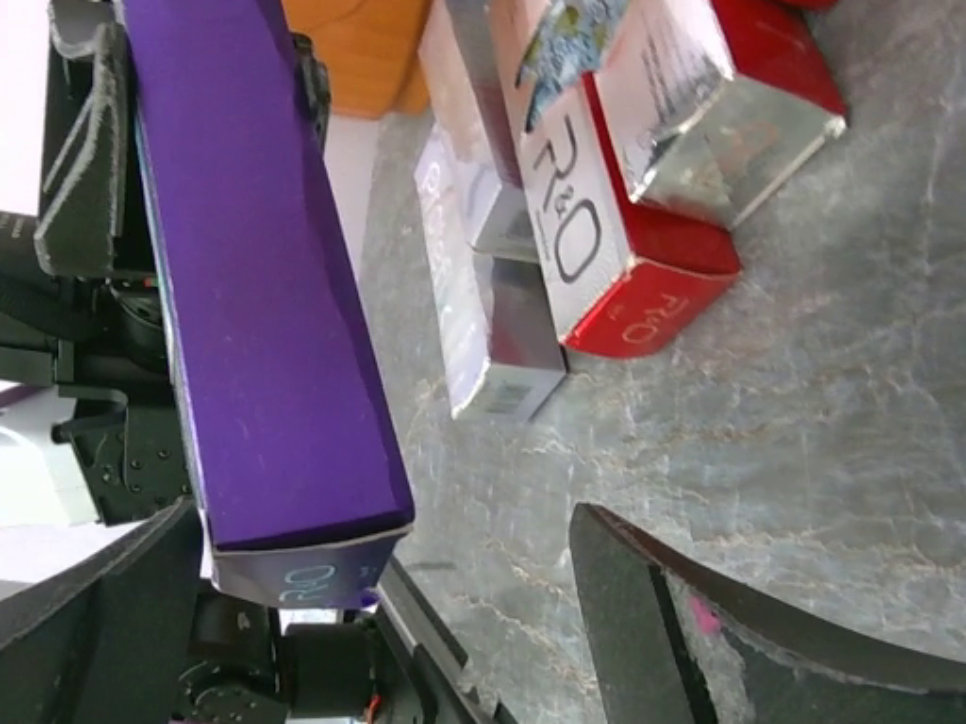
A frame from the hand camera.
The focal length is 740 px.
Query: What is the current distance between the fingertips and the red box at pixel (632, 274)?
A. 23 cm B. 12 cm C. 17 cm D. 8 cm
Result: B
